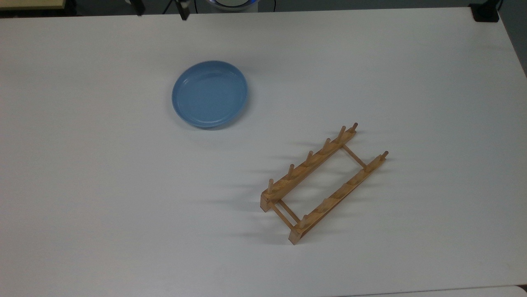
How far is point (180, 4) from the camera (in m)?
0.623
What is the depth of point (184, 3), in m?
0.622
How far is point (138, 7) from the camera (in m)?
0.663
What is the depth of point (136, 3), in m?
0.656
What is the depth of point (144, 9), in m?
0.680
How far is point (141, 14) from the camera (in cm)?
67.4
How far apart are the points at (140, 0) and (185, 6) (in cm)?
10.0
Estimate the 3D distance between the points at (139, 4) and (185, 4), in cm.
9.8
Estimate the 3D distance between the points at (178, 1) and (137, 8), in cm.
10.0
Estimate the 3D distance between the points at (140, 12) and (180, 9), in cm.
9.4
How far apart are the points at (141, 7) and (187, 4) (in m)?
0.100
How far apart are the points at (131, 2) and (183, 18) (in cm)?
9.7
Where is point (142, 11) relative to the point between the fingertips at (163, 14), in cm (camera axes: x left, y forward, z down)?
4.1, 1.0, -0.9
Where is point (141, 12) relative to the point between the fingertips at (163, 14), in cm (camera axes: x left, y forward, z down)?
4.2, 0.7, -0.6
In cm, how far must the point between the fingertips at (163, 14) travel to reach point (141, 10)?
4.3
